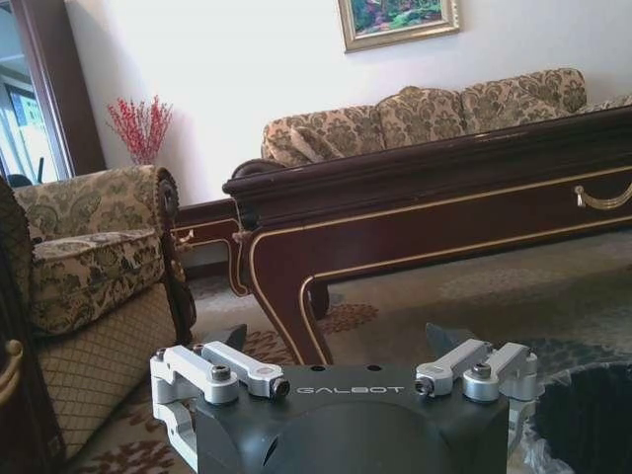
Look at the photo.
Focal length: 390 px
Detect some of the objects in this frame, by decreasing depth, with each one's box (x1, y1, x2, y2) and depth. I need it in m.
- framed painting: [339, 0, 459, 52], 2.637 m
- red flower arrangement: [108, 96, 172, 165], 2.591 m
- floral cushion: [376, 87, 465, 149], 2.435 m
- floral sofa: [233, 68, 632, 178], 2.435 m
- floral cushion: [262, 106, 384, 166], 2.413 m
- floral cushion: [461, 69, 587, 133], 2.377 m
- dark wood side table: [173, 199, 250, 296], 1.975 m
- floral cushion: [290, 126, 344, 163], 1.950 m
- floral cushion: [15, 166, 173, 241], 1.291 m
- floral armchair: [0, 166, 195, 472], 0.833 m
- floral cushion: [31, 229, 164, 336], 0.787 m
- dark wood side table: [224, 108, 632, 363], 0.705 m
- dark wood side table: [0, 248, 65, 474], 0.649 m
- black trash bin: [523, 361, 632, 474], 0.348 m

